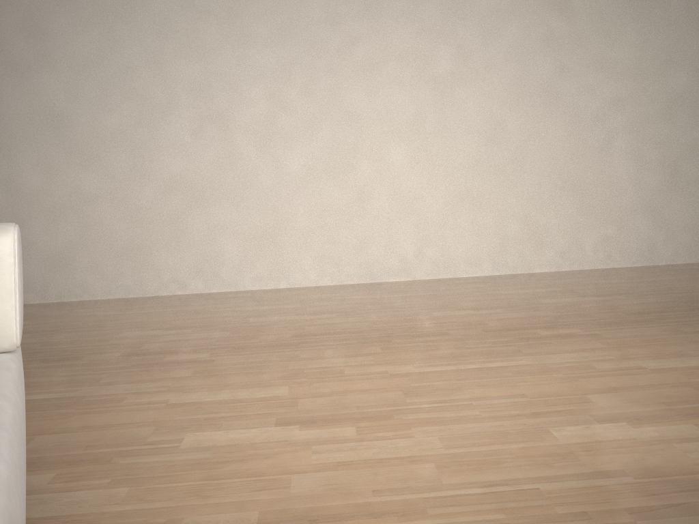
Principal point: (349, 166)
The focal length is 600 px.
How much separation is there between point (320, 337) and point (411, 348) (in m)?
0.45

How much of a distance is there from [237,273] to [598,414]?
2.87m

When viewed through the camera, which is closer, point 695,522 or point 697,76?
point 695,522

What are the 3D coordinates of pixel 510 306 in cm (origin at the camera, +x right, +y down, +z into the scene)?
(82, 71, 302)

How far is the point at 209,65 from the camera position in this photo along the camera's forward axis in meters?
4.11

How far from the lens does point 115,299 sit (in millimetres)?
3960

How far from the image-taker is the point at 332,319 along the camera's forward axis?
9.57ft

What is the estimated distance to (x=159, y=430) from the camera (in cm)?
159

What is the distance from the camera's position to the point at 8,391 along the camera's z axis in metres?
0.74

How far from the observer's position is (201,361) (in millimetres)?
2260

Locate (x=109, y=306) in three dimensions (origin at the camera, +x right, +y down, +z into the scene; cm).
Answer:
(-147, 86, 367)

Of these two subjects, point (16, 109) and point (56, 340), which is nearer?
point (56, 340)

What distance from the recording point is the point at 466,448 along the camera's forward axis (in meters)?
1.38

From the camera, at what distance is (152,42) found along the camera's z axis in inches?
161

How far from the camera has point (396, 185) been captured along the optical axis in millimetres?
4137

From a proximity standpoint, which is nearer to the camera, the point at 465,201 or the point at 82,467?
the point at 82,467

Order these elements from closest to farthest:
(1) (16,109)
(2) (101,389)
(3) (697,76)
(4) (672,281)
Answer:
(2) (101,389) < (4) (672,281) < (1) (16,109) < (3) (697,76)

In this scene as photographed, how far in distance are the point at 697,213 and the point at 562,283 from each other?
4.53 ft

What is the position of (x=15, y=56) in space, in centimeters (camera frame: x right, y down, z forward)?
(-226, -74, 404)

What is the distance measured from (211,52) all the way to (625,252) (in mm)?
3209

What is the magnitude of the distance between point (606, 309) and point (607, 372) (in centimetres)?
103

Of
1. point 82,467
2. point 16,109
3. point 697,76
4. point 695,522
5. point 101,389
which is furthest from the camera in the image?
point 697,76

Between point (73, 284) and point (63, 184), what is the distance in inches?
26.3
